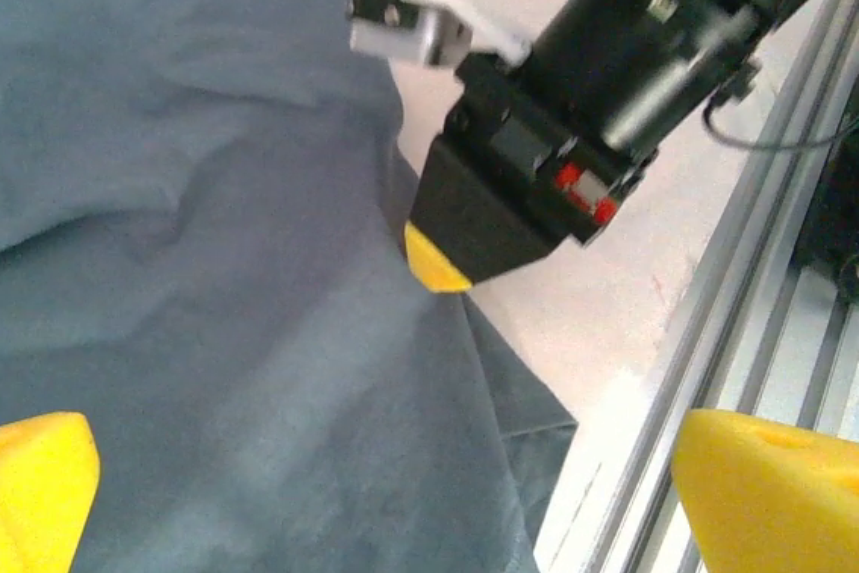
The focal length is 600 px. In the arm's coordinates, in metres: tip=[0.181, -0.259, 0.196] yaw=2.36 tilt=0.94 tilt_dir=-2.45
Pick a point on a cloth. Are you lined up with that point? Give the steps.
Cloth: pixel (162, 237)
Where the gripper would land if lowered vertically: (330, 497)
Error right in the picture ≈ -0.086 m
Error up in the picture ≈ 0.116 m
Picture right, in the arm's axes = (cos(yaw), sin(yaw)) = (cos(2.36), sin(2.36)) = (-0.710, 0.704)
Picture up, in the arm's axes = (-sin(yaw), cos(yaw)) = (-0.704, -0.710)
Move = error right * picture right + error up * picture up = -0.086 * (-0.710, 0.704) + 0.116 * (-0.704, -0.710) = (-0.021, -0.143) m
Goal = tip + move = (0.181, -0.259) + (-0.021, -0.143) = (0.160, -0.402) m
Length of the move = sqrt((-0.021)^2 + (-0.143)^2) = 0.145 m
Lined up (within 0.02 m)? 0.145 >= 0.02, so no
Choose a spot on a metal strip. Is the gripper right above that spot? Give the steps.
Metal strip: pixel (738, 311)
Where the gripper would land if lowered vertically: (330, 497)
Error right in the picture ≈ 0.214 m
Error up in the picture ≈ 0.088 m
Picture right, in the arm's axes = (cos(yaw), sin(yaw)) = (cos(2.36), sin(2.36)) = (-0.710, 0.704)
Picture up, in the arm's axes = (-sin(yaw), cos(yaw)) = (-0.704, -0.710)
Move = error right * picture right + error up * picture up = 0.214 * (-0.710, 0.704) + 0.088 * (-0.704, -0.710) = (-0.214, 0.088) m
Goal = tip + move = (0.181, -0.259) + (-0.214, 0.088) = (-0.033, -0.171) m
Length of the move = sqrt((-0.214)^2 + 0.088^2) = 0.231 m
Lined up (within 0.02 m)? 0.231 >= 0.02, so no
